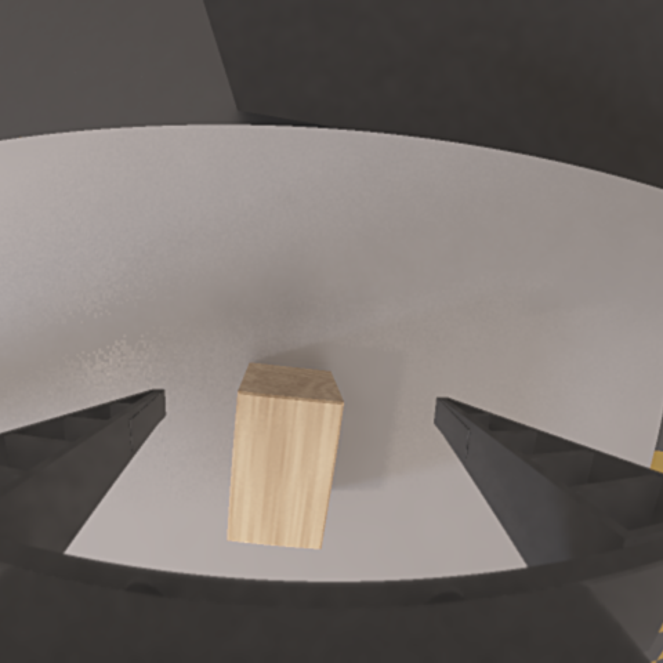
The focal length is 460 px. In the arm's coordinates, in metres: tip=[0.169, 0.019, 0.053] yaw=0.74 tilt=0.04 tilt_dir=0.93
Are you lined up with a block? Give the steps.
Block: at (283, 456)
Going straight down, the gripper lands at: (294, 346)
Error right in the picture ≈ -0.005 m
Error up in the picture ≈ -0.043 m
Picture right, in the arm's axes = (cos(yaw), sin(yaw)) = (cos(0.74), sin(0.74)) = (0.738, 0.674)
Picture up, in the arm's axes = (-sin(yaw), cos(yaw)) = (-0.674, 0.738)
Move = error right · picture right + error up · picture up = -0.005 · (0.738, 0.674) + (-0.043) · (-0.674, 0.738) = (0.025, -0.035) m
New position = tip + move = (0.169, 0.019) + (0.025, -0.035) = (0.194, -0.016) m
Length of the move = √(0.025² + (-0.035)²) = 0.043 m
Lined up (within 0.02 m)? 0.043 ≥ 0.02, so no
